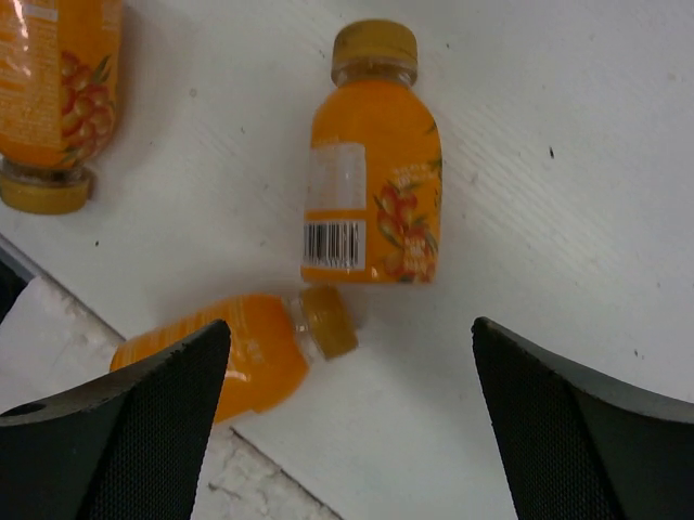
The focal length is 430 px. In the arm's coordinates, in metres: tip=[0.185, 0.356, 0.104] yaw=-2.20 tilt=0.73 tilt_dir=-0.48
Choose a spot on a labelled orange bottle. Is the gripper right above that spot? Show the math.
Labelled orange bottle: pixel (374, 174)
Going straight down, the gripper lands at: (374, 273)
Gap right in the picture: about 0.005 m
Gap up in the picture: about 0.051 m
Picture right, in the arm's axes = (cos(yaw), sin(yaw)) = (cos(-2.20), sin(-2.20)) = (-0.589, -0.808)
Picture up, in the arm's axes = (-sin(yaw), cos(yaw)) = (0.808, -0.589)
Move = gap right * picture right + gap up * picture up = 0.005 * (-0.589, -0.808) + 0.051 * (0.808, -0.589) = (0.038, -0.034) m
New position = tip + move = (0.185, 0.356) + (0.038, -0.034) = (0.223, 0.322) m
Distance to move = sqrt(0.038^2 + (-0.034)^2) = 0.051 m
Lined up (within 0.02 m)? 0.051 >= 0.02, so no
